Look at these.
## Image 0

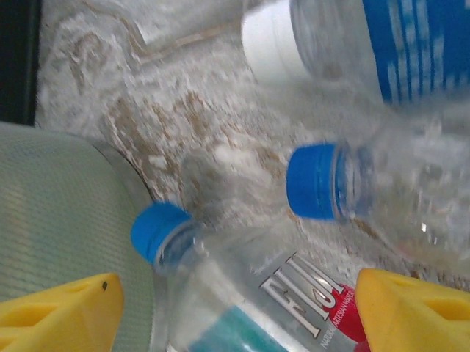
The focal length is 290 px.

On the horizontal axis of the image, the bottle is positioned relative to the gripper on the right.
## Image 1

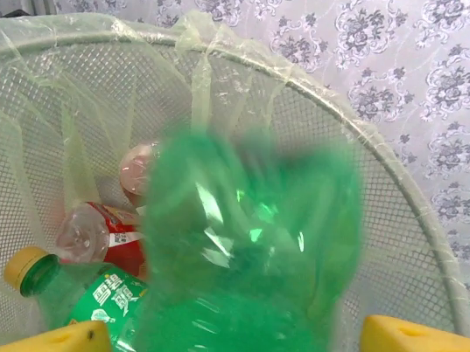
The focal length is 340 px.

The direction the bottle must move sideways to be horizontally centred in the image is right.
